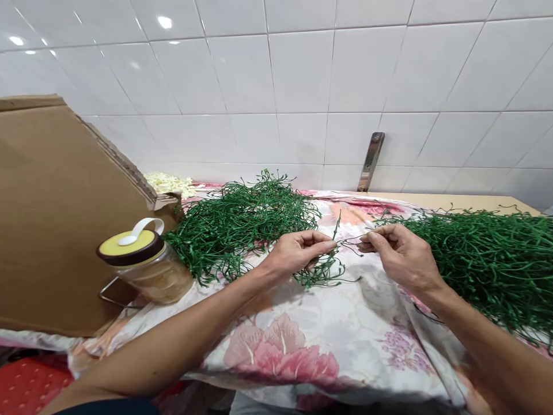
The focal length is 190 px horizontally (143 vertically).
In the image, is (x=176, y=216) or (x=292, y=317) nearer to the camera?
(x=292, y=317)

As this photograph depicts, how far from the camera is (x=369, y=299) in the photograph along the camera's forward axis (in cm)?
31.1

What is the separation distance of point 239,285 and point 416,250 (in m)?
0.26

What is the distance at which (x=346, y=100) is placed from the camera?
47.4cm

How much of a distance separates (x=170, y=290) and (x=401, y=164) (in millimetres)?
741

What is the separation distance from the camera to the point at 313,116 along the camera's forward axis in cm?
51.9

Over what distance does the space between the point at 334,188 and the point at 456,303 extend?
54.6cm

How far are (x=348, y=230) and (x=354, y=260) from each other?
114 mm

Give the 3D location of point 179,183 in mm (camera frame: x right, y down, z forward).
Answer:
(-357, -119, 754)

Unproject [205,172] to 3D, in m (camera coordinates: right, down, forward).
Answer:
(-0.267, -0.178, 0.767)

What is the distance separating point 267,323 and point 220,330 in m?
0.07

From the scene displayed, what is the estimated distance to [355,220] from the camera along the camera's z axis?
499 millimetres

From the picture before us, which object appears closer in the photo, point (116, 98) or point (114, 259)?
point (114, 259)

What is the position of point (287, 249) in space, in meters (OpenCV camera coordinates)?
(0.018, 0.085, 0.283)

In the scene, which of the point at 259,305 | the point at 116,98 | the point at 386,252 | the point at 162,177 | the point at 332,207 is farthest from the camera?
the point at 162,177

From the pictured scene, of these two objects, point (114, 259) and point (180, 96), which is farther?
point (180, 96)

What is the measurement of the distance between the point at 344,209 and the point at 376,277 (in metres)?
0.27

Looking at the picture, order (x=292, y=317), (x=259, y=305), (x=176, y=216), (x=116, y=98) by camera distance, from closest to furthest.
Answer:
(x=292, y=317) < (x=259, y=305) < (x=176, y=216) < (x=116, y=98)

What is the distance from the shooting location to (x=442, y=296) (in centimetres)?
20.5

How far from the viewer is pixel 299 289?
346 millimetres

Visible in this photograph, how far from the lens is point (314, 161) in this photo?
62.7 cm

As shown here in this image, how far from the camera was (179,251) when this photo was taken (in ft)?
1.19

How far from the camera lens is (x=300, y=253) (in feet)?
0.89
